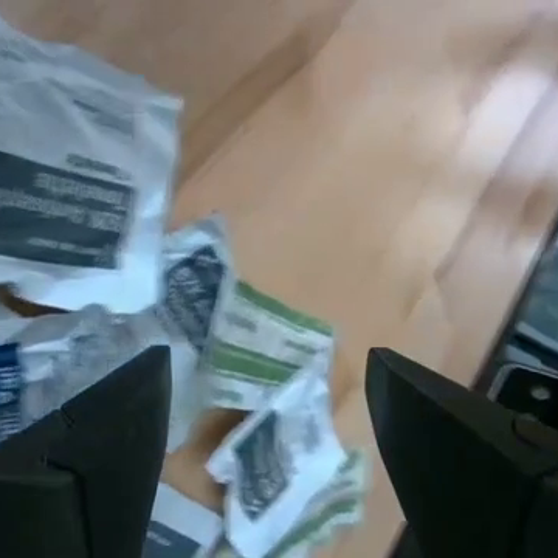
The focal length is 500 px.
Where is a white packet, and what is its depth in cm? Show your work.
Location: (41, 210)
Edges: (26, 297), (78, 48)
Apparent size = √((78 − 26)² + (297 − 48)²) = 254 px
Real size ≈ 5.2 cm
Depth = focal length × real size ÷ apparent size = 500 × 5.2 ÷ 254 = 10.2 cm
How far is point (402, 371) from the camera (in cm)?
8.8
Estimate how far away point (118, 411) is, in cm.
7.2
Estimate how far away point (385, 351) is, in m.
0.101
